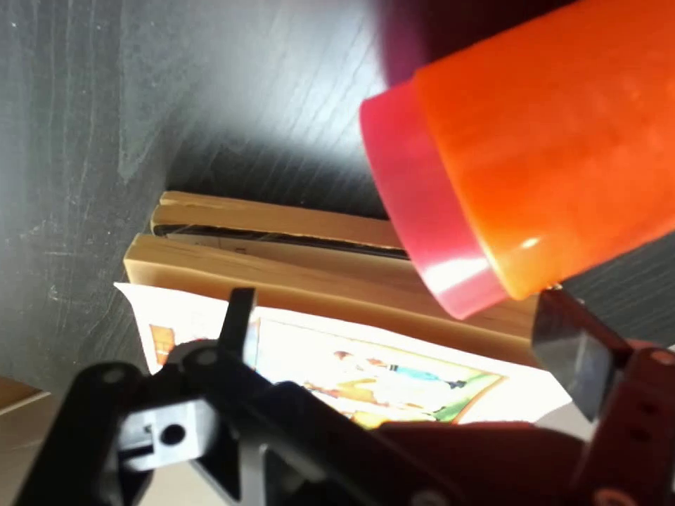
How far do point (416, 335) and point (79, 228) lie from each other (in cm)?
18.6

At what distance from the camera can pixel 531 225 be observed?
0.442 ft

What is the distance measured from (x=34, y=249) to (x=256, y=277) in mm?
159

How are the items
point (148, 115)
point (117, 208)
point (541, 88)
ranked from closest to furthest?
point (541, 88) → point (148, 115) → point (117, 208)

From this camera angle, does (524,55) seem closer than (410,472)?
No

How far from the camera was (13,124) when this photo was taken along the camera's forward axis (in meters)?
0.220

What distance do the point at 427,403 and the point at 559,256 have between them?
0.460ft

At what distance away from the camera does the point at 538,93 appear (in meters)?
0.132

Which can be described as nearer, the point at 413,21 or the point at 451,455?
the point at 451,455

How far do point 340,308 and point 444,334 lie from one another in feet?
0.139

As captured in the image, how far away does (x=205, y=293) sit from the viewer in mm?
211

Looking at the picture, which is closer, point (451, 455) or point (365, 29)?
point (451, 455)

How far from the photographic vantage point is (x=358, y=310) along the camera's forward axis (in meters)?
0.210

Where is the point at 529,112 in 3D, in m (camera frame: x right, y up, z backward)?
(0.047, 0.034, -0.131)

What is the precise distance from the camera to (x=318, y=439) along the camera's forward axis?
8.3cm

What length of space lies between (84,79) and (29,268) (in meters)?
0.152

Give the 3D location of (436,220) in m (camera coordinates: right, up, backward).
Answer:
(0.026, 0.009, -0.138)

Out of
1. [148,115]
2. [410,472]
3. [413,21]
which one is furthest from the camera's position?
[148,115]

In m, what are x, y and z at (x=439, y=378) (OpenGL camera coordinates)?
(0.045, -0.056, -0.234)

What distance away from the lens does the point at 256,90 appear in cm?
19.7

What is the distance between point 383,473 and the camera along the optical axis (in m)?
0.074

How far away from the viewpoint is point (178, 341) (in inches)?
10.00

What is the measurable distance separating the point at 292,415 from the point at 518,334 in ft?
0.494
